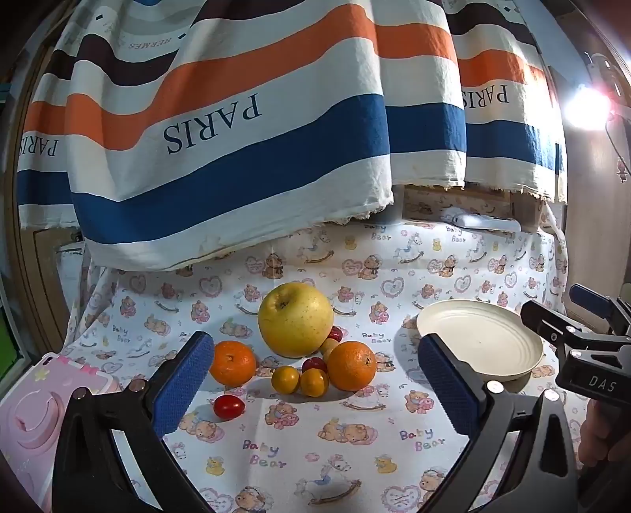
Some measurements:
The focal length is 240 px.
Operator: the big yellow apple at (295, 319) vs the spot at pixel (187, 359), which is further away
Use a full sentence.
Robot: Checking the big yellow apple at (295, 319) against the spot at pixel (187, 359), the farther from the camera turns out to be the big yellow apple at (295, 319).
Operator: I'm trying to figure out if the cream plate at (479, 339) or the spot at pixel (427, 397) is closer to the camera. Which? Use a full sentence.
Robot: Of the cream plate at (479, 339) and the spot at pixel (427, 397), the one in front from the camera's view is the spot at pixel (427, 397).
Operator: Say how much deeper the spot at pixel (190, 260) sits than the spot at pixel (429, 411). Use a full sentence.
Robot: With the spot at pixel (429, 411) set to zero depth, the spot at pixel (190, 260) sits at 6.6 centimeters.
Operator: depth from camera for the spot at pixel (340, 135)
Use a full sentence.
Robot: The spot at pixel (340, 135) is at a depth of 20.1 centimeters.
Operator: Determine whether the spot at pixel (328, 88) is positioned at a distance of less than 30 centimeters from the camera.
Robot: yep
Operator: Tell me the distance between the camera and the spot at pixel (435, 149). Use a full sentence.
Robot: The depth of the spot at pixel (435, 149) is 24.4 centimeters.
Operator: How far are the big yellow apple at (295, 319) and the cream plate at (479, 339) from each other? Use a full sentence.
Robot: A straight line from the big yellow apple at (295, 319) to the cream plate at (479, 339) would be 25.4 centimeters long.
